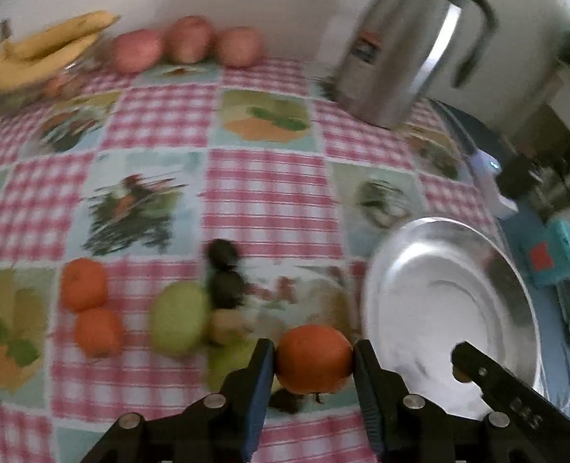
Operator: Which has more distance from the camera: the checked tablecloth near [258, 203] or the spot at [398, 129]? Use a full sentence.
Robot: Of the spot at [398, 129] and the checked tablecloth near [258, 203], the one farther from the camera is the spot at [398, 129].
Operator: i need the depth for the spot at [455, 271]
A rough figure will do. Use a full sentence.
Robot: The estimated depth of the spot at [455, 271] from the camera is 27 cm.
Operator: For this photo, is the spot at [480, 122] or the spot at [265, 287] closer to the camera? Use a full sentence.
Robot: When the spot at [480, 122] and the spot at [265, 287] are compared by distance to the camera, the closer is the spot at [265, 287].
Operator: From the camera, how far is the spot at [459, 240]? A rough figure will do. Use a full sentence.
Robot: From the lens, the spot at [459, 240] is about 27 cm away.
Operator: Does the spot at [254, 271] lie farther from the camera than the spot at [176, 375]? Answer yes or no.
Robot: yes
Operator: Calculate the distance from the checked tablecloth near [258, 203] to the spot at [459, 240]. A rough figure will do. Use a full sentence.
Robot: The spot at [459, 240] lies at a distance from the checked tablecloth near [258, 203] of about 21 cm.
